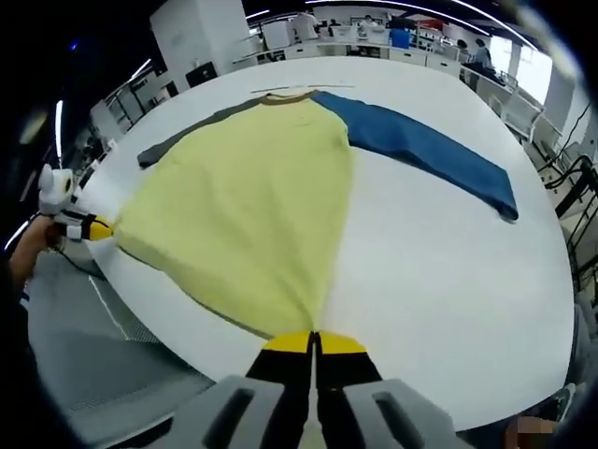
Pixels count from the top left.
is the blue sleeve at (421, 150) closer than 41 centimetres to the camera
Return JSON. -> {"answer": true}
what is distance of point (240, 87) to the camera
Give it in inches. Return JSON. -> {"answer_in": 19.9}
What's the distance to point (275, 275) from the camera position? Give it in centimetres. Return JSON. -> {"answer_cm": 15.3}
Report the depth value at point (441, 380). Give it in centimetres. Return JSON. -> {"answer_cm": 9.5}
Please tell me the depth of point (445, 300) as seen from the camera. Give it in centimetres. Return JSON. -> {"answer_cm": 12.5}
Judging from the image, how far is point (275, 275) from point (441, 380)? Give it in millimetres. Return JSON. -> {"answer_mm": 160}
